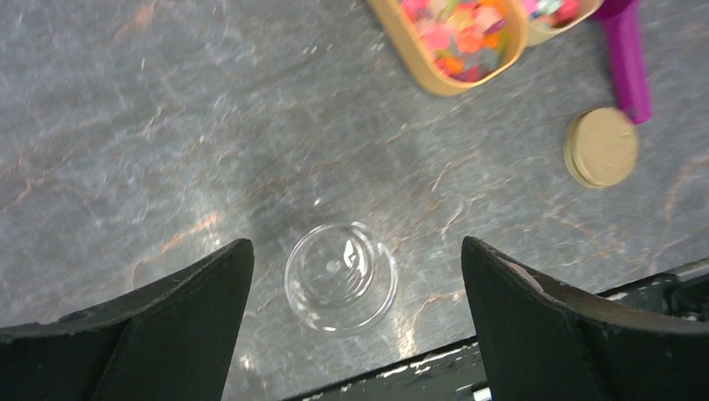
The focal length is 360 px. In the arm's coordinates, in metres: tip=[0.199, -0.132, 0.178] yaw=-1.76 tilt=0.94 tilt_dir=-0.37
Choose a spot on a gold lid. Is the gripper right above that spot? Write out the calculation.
Gold lid: pixel (601, 139)
Where the gripper would land: (312, 229)
Error right in the image ≈ 0.297 m
Error up in the image ≈ 0.087 m
Image right, in the arm's axes = (cos(yaw), sin(yaw)) = (cos(-1.76), sin(-1.76)) = (-0.188, -0.982)
Image up, in the arm's axes = (-sin(yaw), cos(yaw)) = (0.982, -0.188)
Move = error right × image right + error up × image up = 0.297 × (-0.188, -0.982) + 0.087 × (0.982, -0.188) = (0.030, -0.308) m
Target = tip + move = (0.199, -0.132) + (0.030, -0.308) = (0.229, -0.440) m
Distance to move = √(0.030² + (-0.308)²) = 0.309 m
Lined up (within 0.02 m)? 0.309 ≥ 0.02, so no
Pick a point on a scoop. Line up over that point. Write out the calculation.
Scoop: pixel (636, 96)
Where the gripper would land: (312, 229)
Error right in the image ≈ 0.326 m
Error up in the image ≈ 0.130 m
Image right, in the arm's axes = (cos(yaw), sin(yaw)) = (cos(-1.76), sin(-1.76)) = (-0.188, -0.982)
Image up, in the arm's axes = (-sin(yaw), cos(yaw)) = (0.982, -0.188)
Move = error right × image right + error up × image up = 0.326 × (-0.188, -0.982) + 0.130 × (0.982, -0.188) = (0.066, -0.345) m
Target = tip + move = (0.199, -0.132) + (0.066, -0.345) = (0.265, -0.477) m
Distance to move = √(0.066² + (-0.345)²) = 0.351 m
Already lined up (within 0.02 m)? 0.351 ≥ 0.02, so no
